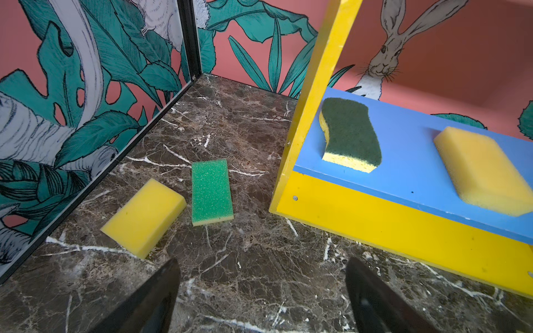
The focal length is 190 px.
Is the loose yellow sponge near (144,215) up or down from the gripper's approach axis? In gripper coordinates, pointing straight at the loose yellow sponge near (144,215) requires the gripper to move down.
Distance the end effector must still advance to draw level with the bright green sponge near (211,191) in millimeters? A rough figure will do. The remaining forward travel before the fingers are even with the bright green sponge near (211,191) is 221 millimeters.
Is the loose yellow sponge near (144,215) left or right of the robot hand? In the photo, the loose yellow sponge near (144,215) is found to the left of the gripper.
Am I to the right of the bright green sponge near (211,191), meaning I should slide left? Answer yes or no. yes
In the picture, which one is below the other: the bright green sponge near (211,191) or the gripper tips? In the picture, the gripper tips are below the bright green sponge near (211,191).
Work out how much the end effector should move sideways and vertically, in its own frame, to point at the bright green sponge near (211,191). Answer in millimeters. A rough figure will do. The alignment correction needed for the bright green sponge near (211,191) in the gripper's frame is 86 millimeters left and 111 millimeters down.
